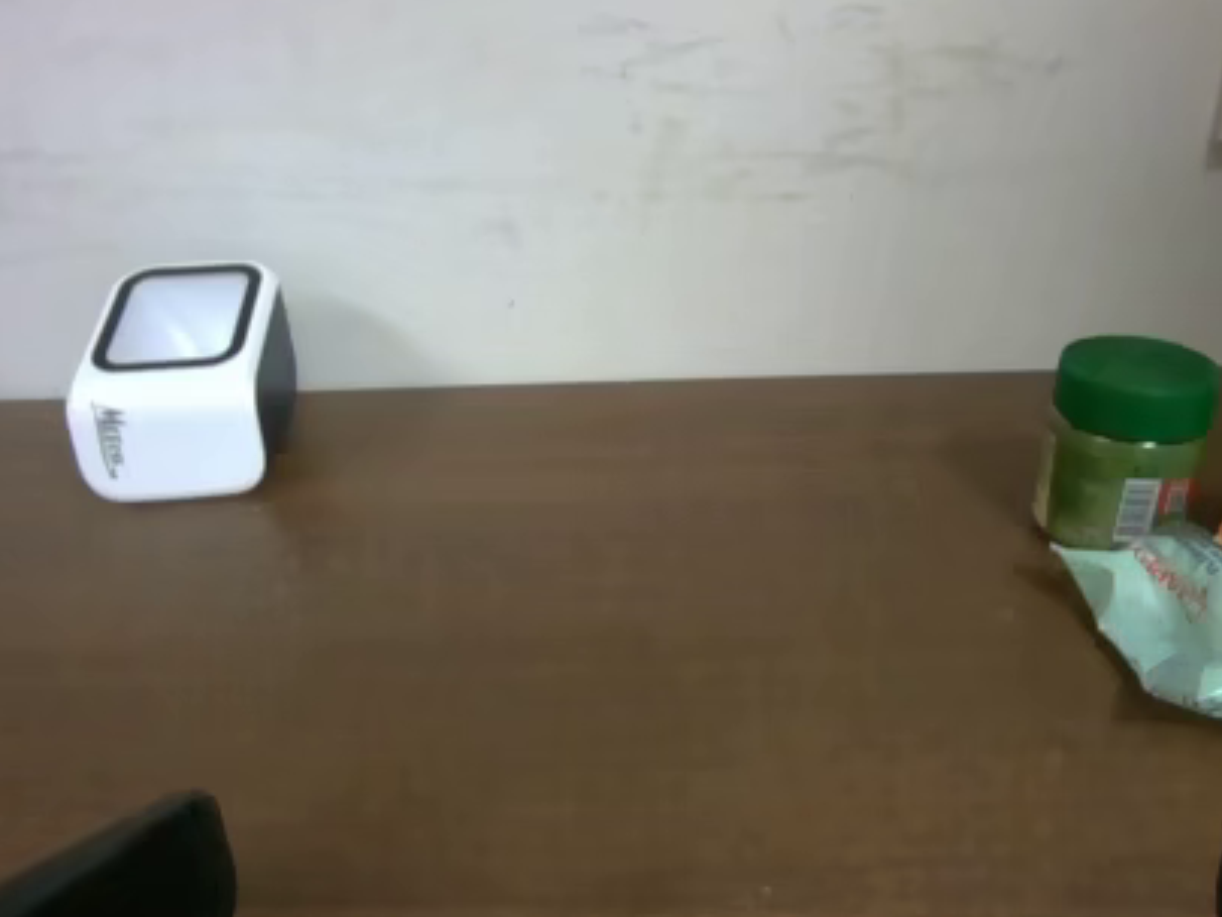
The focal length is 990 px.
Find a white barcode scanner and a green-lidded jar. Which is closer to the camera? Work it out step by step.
White barcode scanner: at (189, 370), depth ≈ 48.6 cm
Green-lidded jar: at (1135, 394), depth ≈ 39.9 cm
Comparison: 39.9 < 48.6
Closer: green-lidded jar
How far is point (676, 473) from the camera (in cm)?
51.8
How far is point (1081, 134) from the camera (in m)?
0.575
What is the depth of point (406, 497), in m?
0.501
